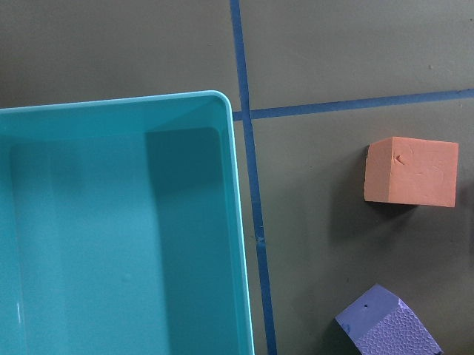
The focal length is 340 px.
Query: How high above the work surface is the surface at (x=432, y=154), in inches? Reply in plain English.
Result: Relative to the work surface, the height of the surface at (x=432, y=154) is 2.3 in.
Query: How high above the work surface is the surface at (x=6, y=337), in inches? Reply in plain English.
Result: Measured up from the work surface, the surface at (x=6, y=337) is at 0.8 in.
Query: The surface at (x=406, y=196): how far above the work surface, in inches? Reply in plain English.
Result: The surface at (x=406, y=196) is 2.3 in above the work surface.
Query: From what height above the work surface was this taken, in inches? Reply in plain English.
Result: The camera is 14.8 in above the work surface.
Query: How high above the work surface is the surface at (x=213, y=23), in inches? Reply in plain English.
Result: The surface at (x=213, y=23) is 0.0 in above the work surface.
